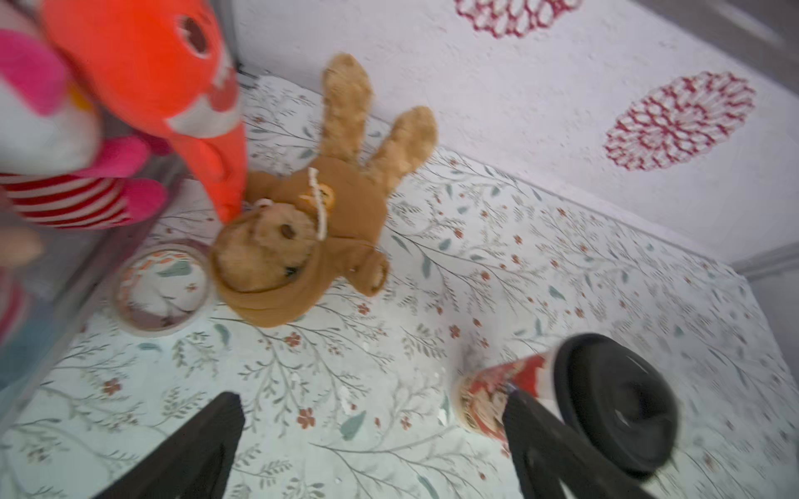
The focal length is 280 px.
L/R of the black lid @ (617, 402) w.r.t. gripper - Right.
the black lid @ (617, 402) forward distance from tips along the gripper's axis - 60 mm.
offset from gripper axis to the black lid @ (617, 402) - 159 mm right, 83 mm down.
